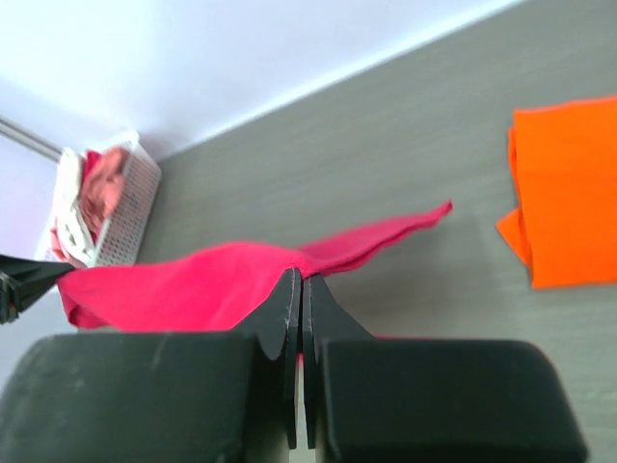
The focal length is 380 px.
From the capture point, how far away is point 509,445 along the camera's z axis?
0.029 metres

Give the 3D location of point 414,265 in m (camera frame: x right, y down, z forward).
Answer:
(0.128, 0.043, 0.466)

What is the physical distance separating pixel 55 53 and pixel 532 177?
766mm

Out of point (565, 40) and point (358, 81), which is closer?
point (565, 40)

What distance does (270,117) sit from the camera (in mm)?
726

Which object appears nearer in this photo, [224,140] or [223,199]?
[223,199]

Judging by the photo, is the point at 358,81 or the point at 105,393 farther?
the point at 358,81

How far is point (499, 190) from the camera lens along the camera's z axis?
44.5 cm

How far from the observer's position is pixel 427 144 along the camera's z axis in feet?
1.706

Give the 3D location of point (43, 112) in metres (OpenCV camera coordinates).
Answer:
(-0.559, -0.249, 0.784)

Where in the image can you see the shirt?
(184,290)

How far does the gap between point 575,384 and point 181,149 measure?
81.2cm

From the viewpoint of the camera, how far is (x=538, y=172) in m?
0.396

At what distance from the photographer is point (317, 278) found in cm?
12.8

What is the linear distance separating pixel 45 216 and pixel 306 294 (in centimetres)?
96.6

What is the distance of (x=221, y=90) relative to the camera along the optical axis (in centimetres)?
71.5

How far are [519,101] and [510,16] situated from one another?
14.8 centimetres

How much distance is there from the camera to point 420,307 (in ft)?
1.451
